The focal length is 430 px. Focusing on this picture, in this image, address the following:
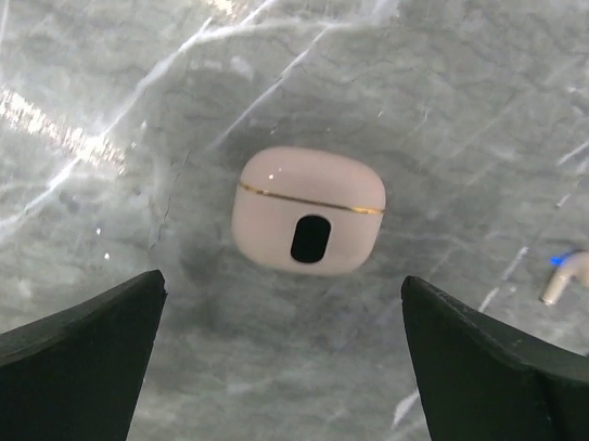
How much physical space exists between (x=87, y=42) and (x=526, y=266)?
0.198m

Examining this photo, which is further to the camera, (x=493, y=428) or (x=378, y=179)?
(x=378, y=179)

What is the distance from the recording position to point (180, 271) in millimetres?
170

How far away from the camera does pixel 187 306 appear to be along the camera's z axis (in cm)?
17.5

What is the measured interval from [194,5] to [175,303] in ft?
0.365

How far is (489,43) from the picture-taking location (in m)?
0.157

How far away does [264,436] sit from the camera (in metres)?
0.204

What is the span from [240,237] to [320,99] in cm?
5.8

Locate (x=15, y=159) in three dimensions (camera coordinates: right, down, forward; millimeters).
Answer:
(-97, -21, 148)

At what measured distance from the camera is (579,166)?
0.179 meters

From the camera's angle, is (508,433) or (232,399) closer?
(508,433)

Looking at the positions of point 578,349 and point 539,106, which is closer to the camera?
point 539,106

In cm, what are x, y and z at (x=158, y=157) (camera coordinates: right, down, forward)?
(-4.9, -2.3, 15.4)

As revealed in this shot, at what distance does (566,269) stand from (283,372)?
13.8cm

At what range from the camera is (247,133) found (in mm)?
156

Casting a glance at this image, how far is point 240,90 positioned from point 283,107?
0.016m

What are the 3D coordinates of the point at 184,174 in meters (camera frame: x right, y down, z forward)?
(-0.040, -0.017, 0.158)

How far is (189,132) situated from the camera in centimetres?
15.3

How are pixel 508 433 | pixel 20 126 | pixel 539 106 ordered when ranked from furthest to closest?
pixel 539 106
pixel 20 126
pixel 508 433

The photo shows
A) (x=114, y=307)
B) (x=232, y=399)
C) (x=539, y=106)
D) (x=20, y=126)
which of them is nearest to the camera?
(x=114, y=307)

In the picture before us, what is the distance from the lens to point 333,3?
14.5cm

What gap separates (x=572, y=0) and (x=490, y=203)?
7.9 centimetres

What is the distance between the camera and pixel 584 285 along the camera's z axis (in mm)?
199
